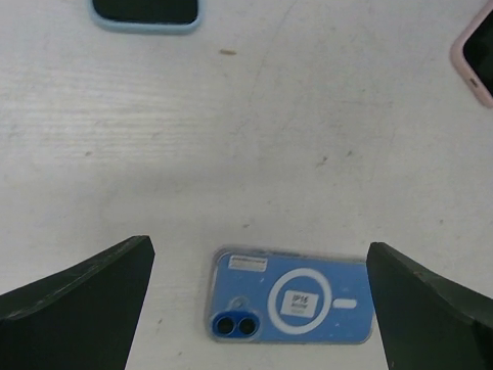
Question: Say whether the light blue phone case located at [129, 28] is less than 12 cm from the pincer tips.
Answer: No

